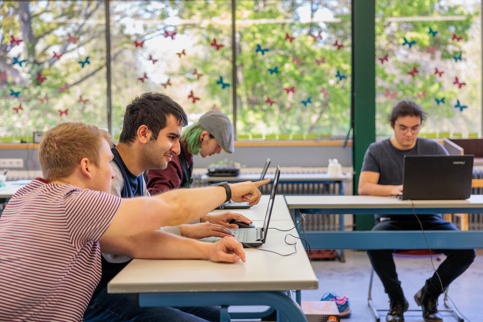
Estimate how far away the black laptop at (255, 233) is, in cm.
159.6
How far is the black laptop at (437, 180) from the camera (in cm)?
236.5
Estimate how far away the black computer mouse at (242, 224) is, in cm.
182.9
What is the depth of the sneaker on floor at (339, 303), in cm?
265.6
